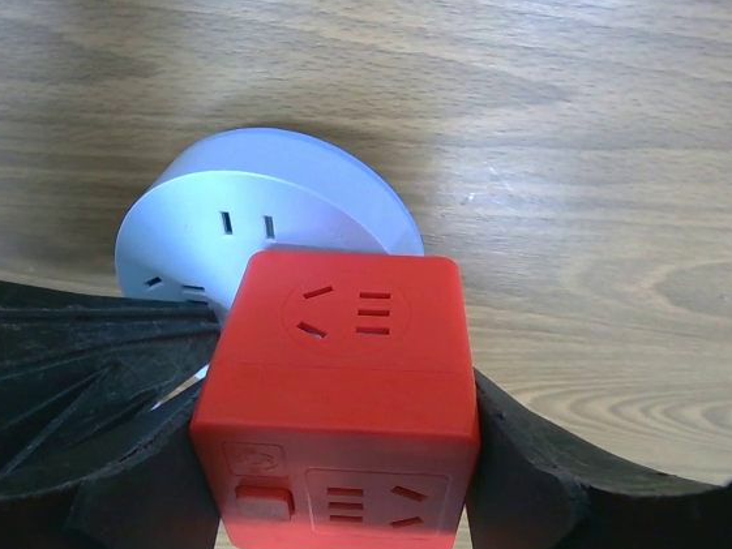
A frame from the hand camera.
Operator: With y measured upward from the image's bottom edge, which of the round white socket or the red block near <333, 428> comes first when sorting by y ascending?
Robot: the red block
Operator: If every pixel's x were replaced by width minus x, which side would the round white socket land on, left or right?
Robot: right
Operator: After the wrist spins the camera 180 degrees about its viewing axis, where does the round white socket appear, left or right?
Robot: right
